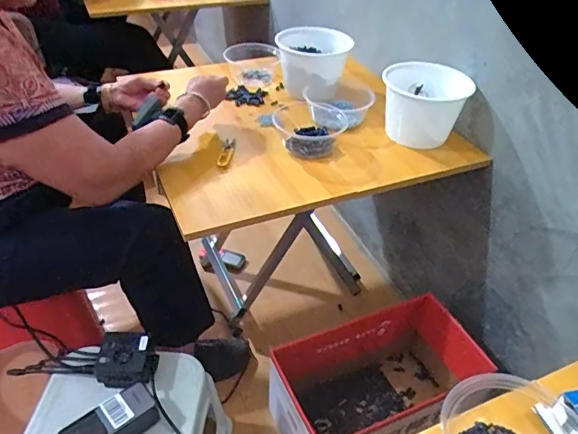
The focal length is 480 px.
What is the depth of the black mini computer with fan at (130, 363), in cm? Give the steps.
Edges: (95, 360), (159, 360)
True size ≈ 10.5 cm
Apparent size = 159 - 95 = 64 px
Distance from the camera = focal length × true size / apparent size = 480 × 10.5 / 64 = 78.8 cm
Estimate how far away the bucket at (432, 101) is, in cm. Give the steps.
Edges: (385, 89), (476, 89)
True size ≈ 18.6 cm
Apparent size = 476 - 385 = 91 px
Distance from the camera = focal length × true size / apparent size = 480 × 18.6 / 91 = 98.1 cm
